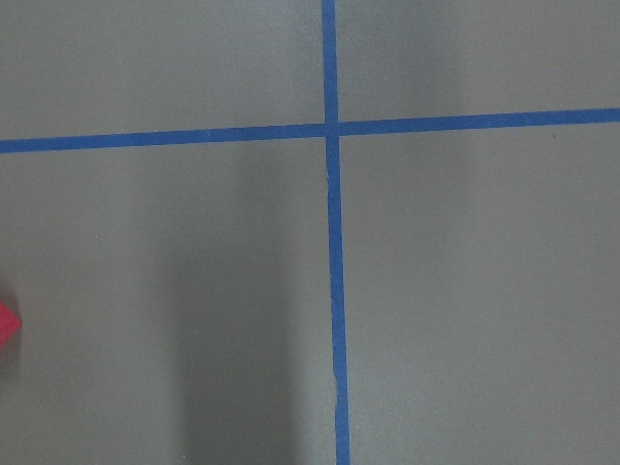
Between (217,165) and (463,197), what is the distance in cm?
18.6

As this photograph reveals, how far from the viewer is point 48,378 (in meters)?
0.37

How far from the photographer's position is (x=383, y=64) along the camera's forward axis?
349mm

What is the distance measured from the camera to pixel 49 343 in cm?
36.8

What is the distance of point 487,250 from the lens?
13.58 inches

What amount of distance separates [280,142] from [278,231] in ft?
0.22

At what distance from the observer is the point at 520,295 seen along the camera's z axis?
343 mm

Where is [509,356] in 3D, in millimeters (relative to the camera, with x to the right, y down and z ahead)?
(146, 90, 344)

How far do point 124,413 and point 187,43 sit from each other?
287 mm

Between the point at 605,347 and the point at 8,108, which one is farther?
the point at 8,108

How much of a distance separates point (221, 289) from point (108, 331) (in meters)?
0.09

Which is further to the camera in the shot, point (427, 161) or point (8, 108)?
point (8, 108)

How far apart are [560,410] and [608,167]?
0.592ft

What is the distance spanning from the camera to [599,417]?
1.115 ft

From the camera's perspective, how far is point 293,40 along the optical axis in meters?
0.35

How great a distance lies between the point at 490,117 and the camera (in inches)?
13.53

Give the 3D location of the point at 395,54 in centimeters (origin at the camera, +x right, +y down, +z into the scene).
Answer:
(6.4, -13.3, 34.9)

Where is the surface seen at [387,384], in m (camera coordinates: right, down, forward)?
(0.058, 0.113, 0.350)

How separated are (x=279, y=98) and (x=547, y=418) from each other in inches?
12.12

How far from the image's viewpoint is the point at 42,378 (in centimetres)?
36.8
